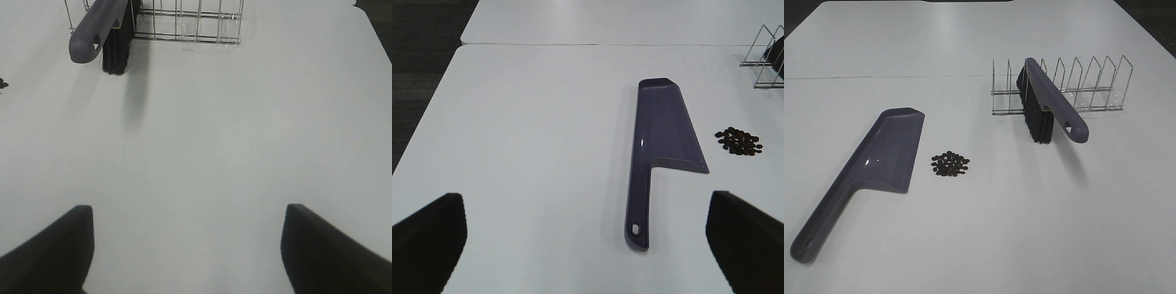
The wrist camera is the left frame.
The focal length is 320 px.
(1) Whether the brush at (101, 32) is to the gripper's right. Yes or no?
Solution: no
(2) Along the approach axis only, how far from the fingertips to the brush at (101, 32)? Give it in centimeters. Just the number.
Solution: 28.4
